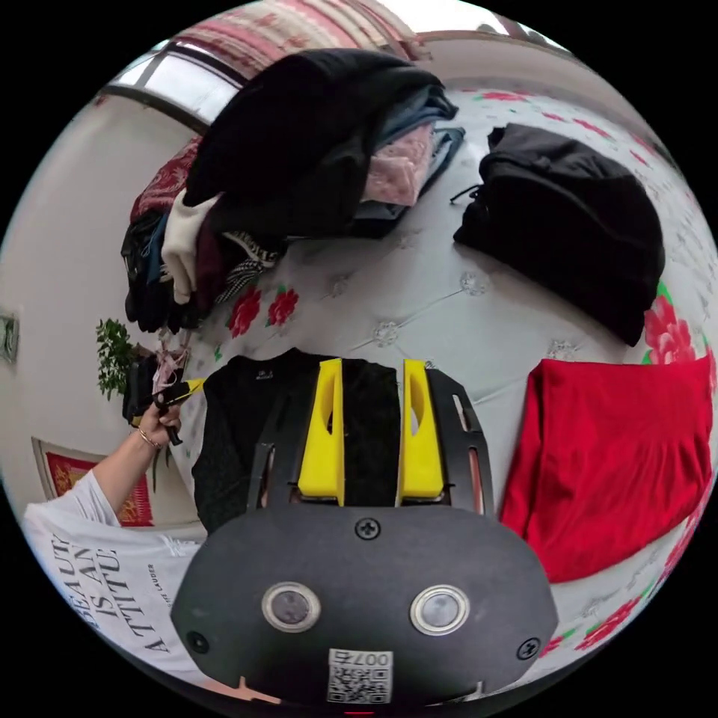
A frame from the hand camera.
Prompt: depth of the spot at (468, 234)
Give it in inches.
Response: Approx. 7.6in.

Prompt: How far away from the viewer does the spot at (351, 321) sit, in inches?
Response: Approx. 10.8in.

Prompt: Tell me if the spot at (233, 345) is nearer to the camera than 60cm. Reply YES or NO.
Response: YES.

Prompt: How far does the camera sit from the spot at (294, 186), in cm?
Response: Approx. 14.7cm.

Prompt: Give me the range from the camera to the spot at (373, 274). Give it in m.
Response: Approx. 0.278m.

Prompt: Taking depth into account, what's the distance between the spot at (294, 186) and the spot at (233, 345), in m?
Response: Approx. 0.390m.

